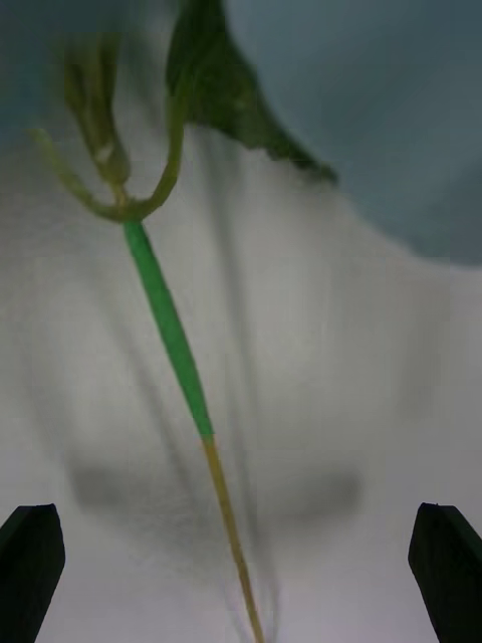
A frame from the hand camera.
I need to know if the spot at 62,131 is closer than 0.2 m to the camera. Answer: yes
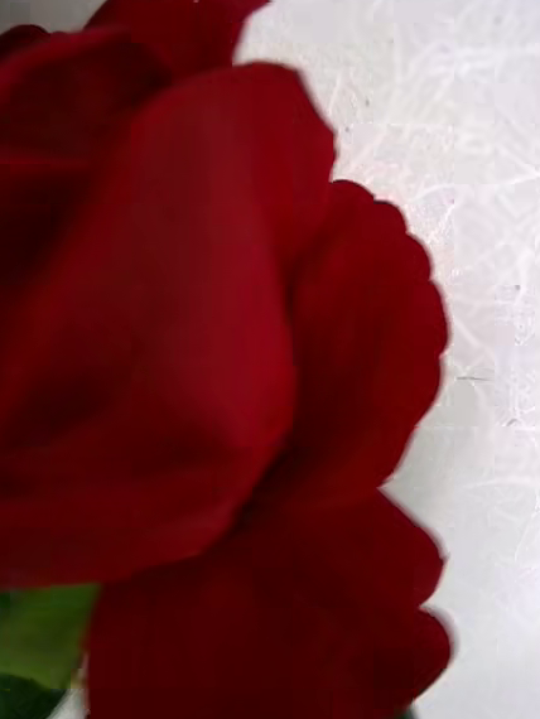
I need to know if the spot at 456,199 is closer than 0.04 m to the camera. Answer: no
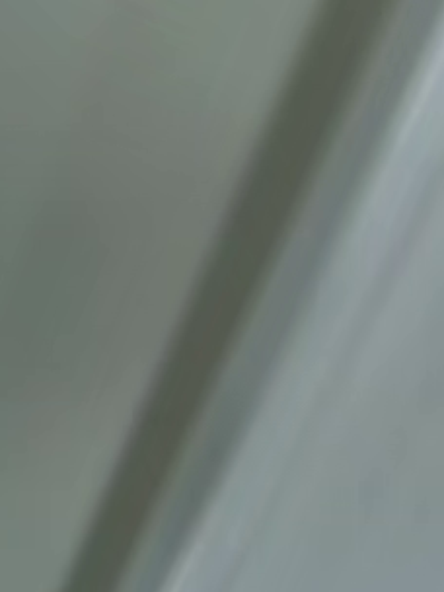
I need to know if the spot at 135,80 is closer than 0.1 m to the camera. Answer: no
